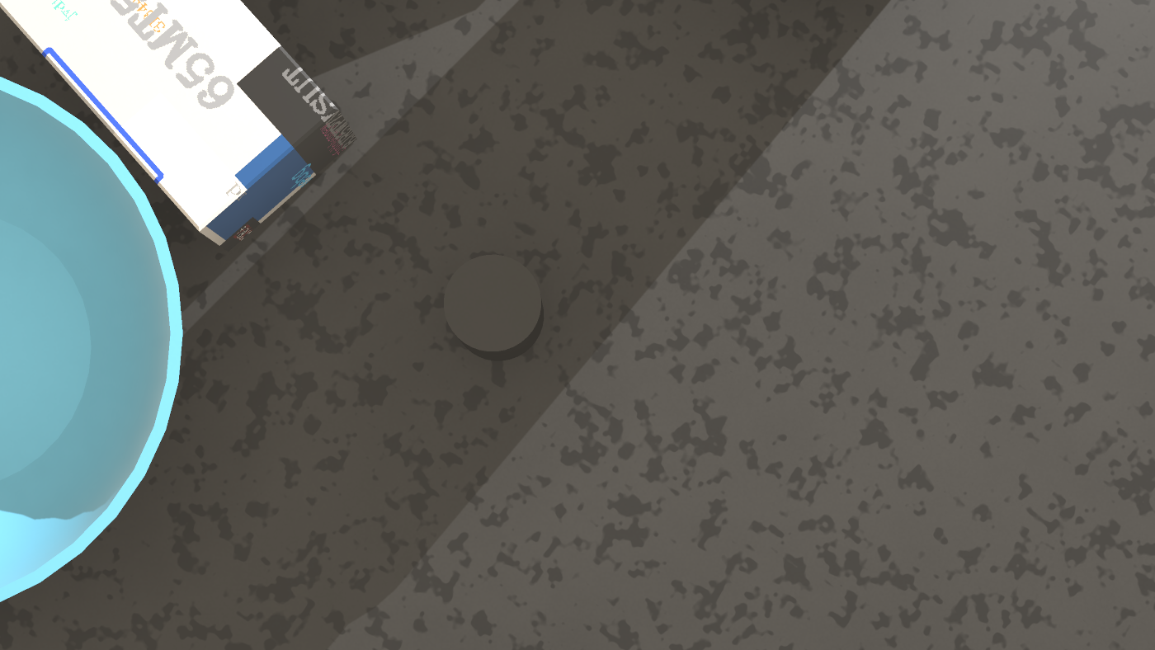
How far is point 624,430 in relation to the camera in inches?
19.03

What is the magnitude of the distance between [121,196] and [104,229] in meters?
0.019

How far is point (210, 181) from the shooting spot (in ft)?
1.478

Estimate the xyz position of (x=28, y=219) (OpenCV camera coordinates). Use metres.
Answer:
(-0.143, -0.027, 0.482)

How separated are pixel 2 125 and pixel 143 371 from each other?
0.071 m

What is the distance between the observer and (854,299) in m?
0.486

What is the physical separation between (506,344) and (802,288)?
8.5 cm

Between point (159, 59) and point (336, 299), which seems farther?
point (336, 299)

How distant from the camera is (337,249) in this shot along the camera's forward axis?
1.601 ft

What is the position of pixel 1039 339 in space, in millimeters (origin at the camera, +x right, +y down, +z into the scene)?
(121, 4, 485)

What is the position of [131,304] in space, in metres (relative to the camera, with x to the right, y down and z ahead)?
(-0.113, -0.005, 0.470)

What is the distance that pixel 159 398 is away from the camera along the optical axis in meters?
0.446

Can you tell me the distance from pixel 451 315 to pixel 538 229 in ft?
0.150

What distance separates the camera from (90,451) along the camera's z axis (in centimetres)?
47.0

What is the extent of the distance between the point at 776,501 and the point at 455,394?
88mm

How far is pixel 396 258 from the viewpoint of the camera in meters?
0.488

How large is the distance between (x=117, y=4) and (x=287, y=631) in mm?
164

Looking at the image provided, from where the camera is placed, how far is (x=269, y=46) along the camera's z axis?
1.488 ft

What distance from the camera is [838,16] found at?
49.3cm

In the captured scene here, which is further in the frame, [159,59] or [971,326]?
[971,326]
